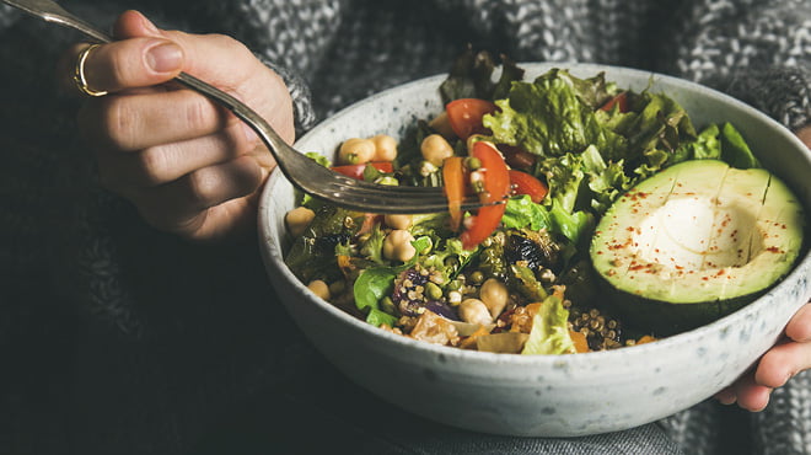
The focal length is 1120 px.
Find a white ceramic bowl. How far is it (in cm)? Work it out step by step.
Pixel: (543, 379)
Endpoints: (283, 300), (809, 295)
Apparent span = sqrt((809 - 283)^2 + (300 - 295)^2) = 526 px
Actual span: about 19.1 cm
Distance = focal length * actual span / apparent span = 1120 * 19.1 / 526 = 40.7 cm
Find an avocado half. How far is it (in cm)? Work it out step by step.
Pixel: (696, 244)
Endpoints: (602, 278), (799, 204)
Apparent span = sqrt((799 - 602)^2 + (278 - 204)^2) = 210 px
Actual span: about 8.6 cm
Distance = focal length * actual span / apparent span = 1120 * 8.6 / 210 = 45.9 cm
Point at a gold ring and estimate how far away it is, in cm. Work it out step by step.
Pixel: (81, 73)
Endpoints: (82, 49), (89, 95)
Apparent span = sqrt((89 - 82)^2 + (95 - 49)^2) = 47 px
Actual span: about 1.8 cm
Distance = focal length * actual span / apparent span = 1120 * 1.8 / 47 = 42.9 cm
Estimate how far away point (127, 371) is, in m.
0.563
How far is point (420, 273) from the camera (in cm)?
46.0
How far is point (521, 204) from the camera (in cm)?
47.9
